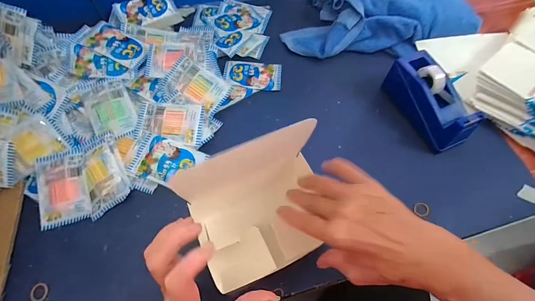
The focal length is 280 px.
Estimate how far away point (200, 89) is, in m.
0.46
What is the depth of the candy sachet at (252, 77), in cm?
51.2
